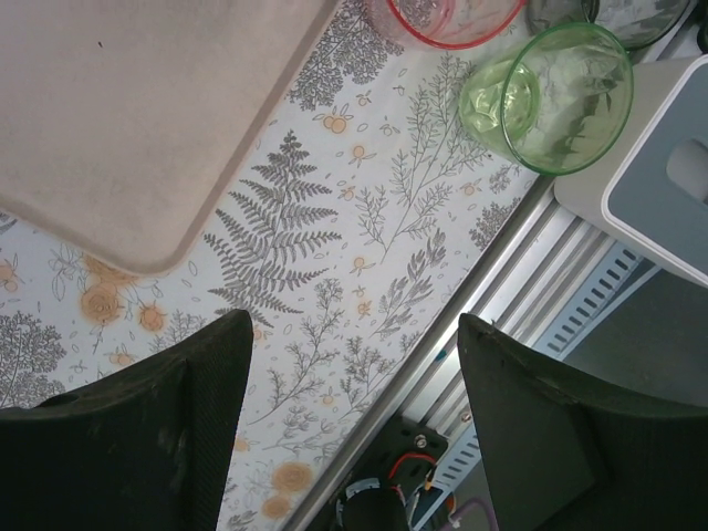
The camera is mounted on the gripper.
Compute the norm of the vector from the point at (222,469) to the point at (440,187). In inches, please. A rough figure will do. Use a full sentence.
The estimated distance from the point at (440,187) to the point at (222,469) is 11 in.
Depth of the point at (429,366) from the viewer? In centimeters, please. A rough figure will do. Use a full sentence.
Measured from the camera, the point at (429,366) is 41 cm away.
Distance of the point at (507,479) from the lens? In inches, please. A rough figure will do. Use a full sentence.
Along the camera's viewing axis, the point at (507,479) is 4 in out.
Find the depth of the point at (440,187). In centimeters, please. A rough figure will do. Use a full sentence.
The point at (440,187) sits 35 cm from the camera.
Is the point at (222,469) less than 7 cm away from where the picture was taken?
No.
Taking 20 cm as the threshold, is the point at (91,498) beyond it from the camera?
No.
